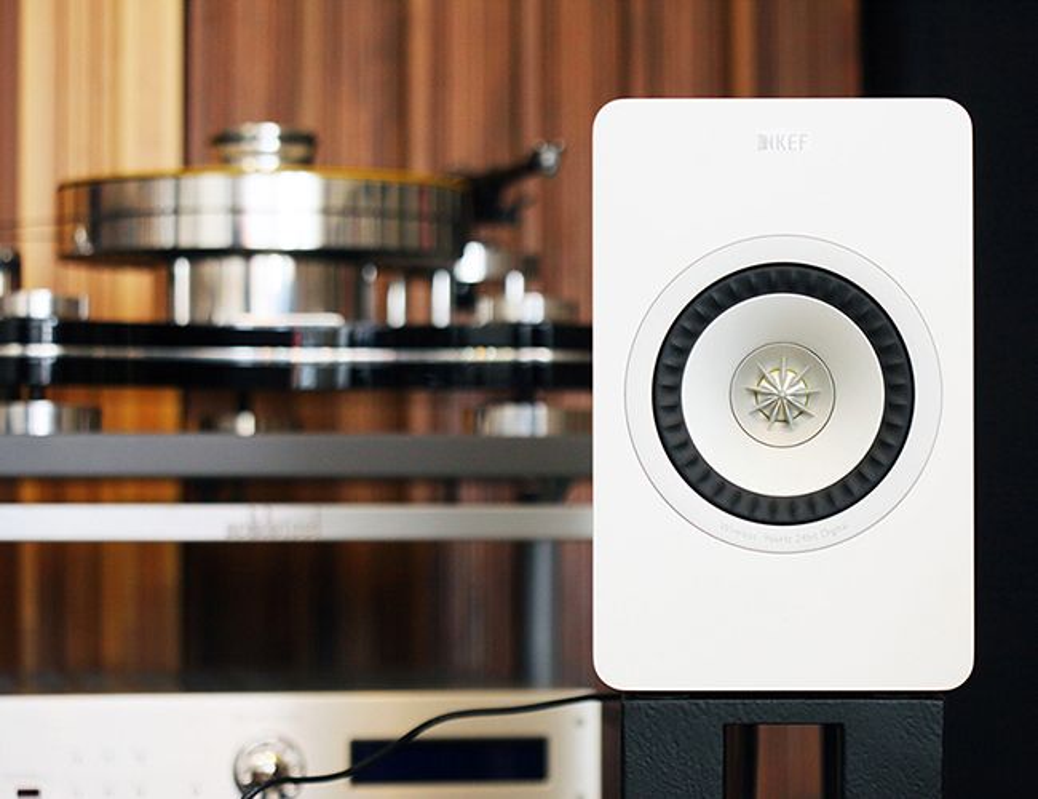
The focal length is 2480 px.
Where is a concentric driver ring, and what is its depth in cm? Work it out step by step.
Location: (853, 314)
Opposite edges: (665, 445), (901, 339)
Span in the image = √((901 - 665)² + (445 - 339)²) = 259 px
True span ≈ 12.3 cm
Depth = focal length × true span / span in the image = 2480 × 12.3 / 259 = 117.8 cm
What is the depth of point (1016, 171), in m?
1.631
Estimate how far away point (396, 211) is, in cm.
157.0
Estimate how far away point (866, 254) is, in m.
1.183
